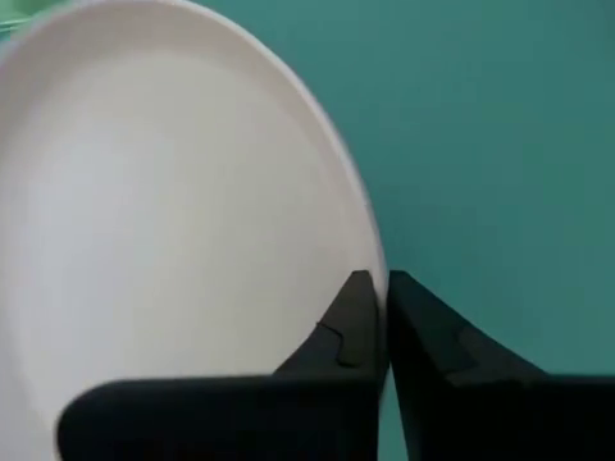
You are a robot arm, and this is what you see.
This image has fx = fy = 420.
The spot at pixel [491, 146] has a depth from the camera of 194 mm.
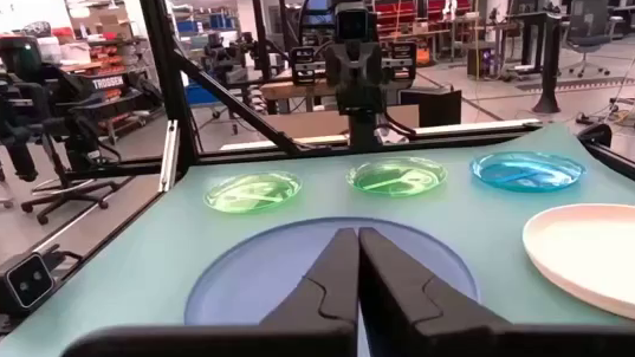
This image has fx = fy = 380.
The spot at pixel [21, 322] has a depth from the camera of 382 mm.
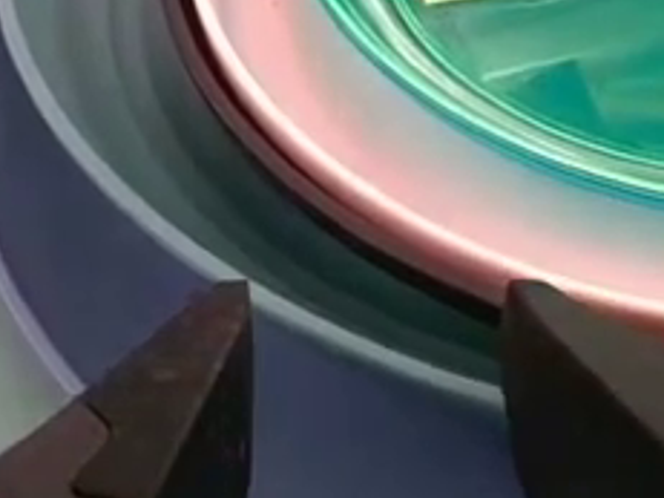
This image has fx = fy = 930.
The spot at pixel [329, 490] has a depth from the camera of 142 mm.
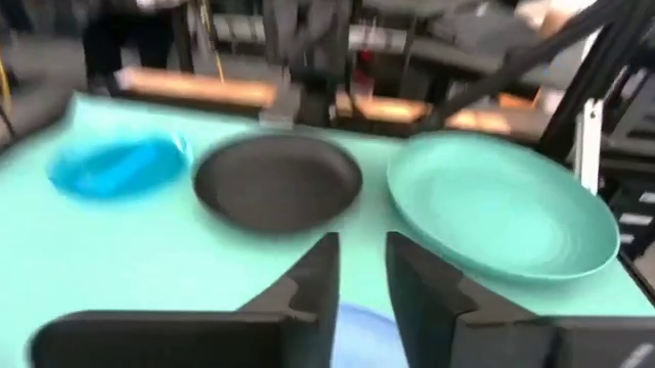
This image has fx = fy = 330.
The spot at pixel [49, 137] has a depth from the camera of 443 mm.
